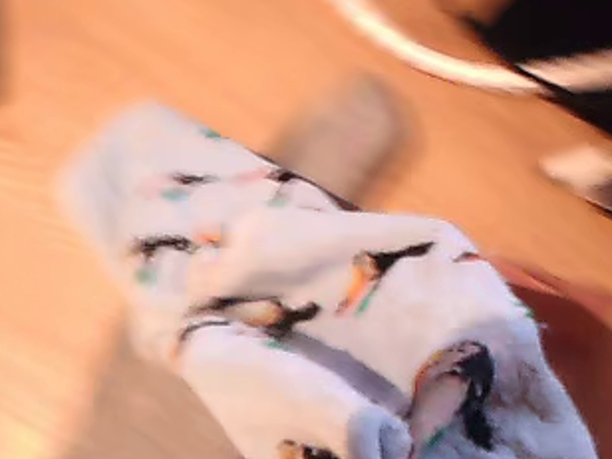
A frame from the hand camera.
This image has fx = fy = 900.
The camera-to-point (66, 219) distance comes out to 41.9 cm.
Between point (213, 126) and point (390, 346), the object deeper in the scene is point (213, 126).
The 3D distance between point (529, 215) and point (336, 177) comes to 9.2 cm.
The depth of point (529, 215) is 41.3 cm.
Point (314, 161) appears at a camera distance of 40.3 cm.
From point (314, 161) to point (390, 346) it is 27.2 cm.
